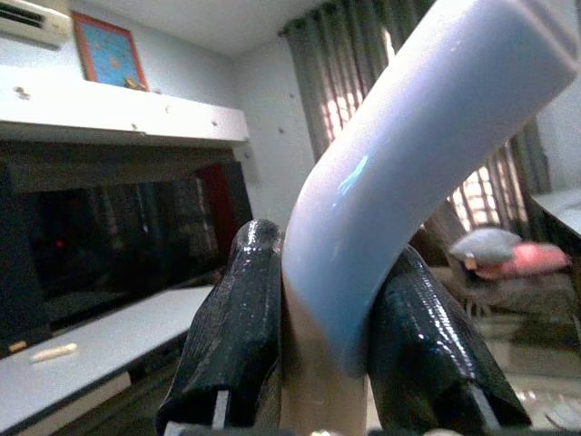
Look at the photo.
**Question:** Compute the depth of the spot at pixel (x=316, y=410) in camera coordinates. Use mm. A rough figure will do. Digits only.
**Answer:** 74

**Question:** In this photo, does the spot at pixel (x=311, y=189) lie less than 95 millimeters from the point the shot was taken from?
**Answer:** Yep

**Question:** Compute the depth of the spot at pixel (x=329, y=408) in camera coordinates. Use mm. A rough figure will do. Digits only.
**Answer:** 74

